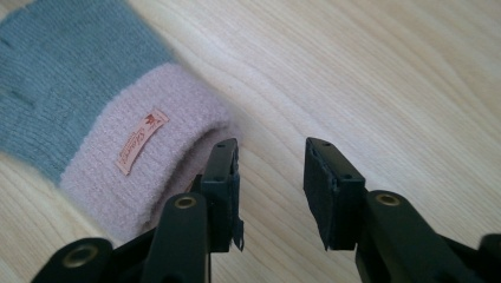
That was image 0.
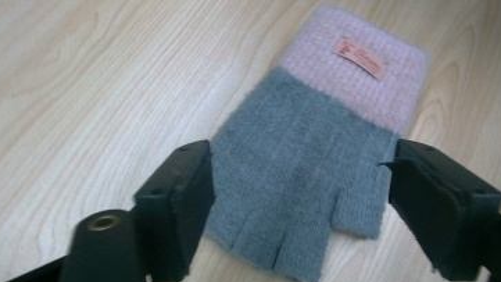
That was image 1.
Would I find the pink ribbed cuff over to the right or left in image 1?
right
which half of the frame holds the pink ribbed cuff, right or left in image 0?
left
